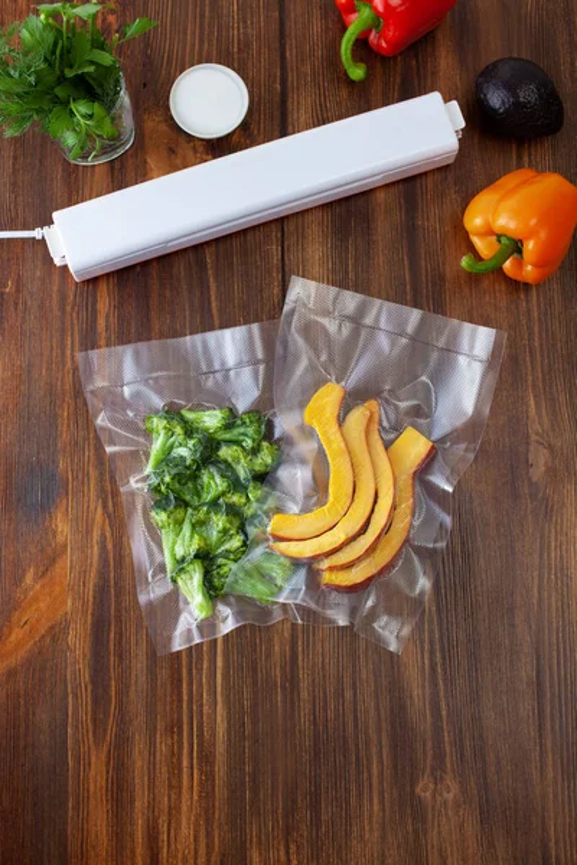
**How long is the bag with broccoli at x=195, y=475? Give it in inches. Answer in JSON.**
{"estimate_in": 10.0}

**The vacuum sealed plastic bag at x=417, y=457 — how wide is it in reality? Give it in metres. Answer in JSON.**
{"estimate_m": 0.159}

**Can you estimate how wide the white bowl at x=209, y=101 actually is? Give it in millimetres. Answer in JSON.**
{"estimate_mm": 69}

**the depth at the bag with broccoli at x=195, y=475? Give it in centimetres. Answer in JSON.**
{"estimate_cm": 116.7}

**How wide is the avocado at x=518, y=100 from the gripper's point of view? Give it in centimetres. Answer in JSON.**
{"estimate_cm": 7.0}

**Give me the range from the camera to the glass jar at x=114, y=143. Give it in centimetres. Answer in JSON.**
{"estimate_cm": 121.6}

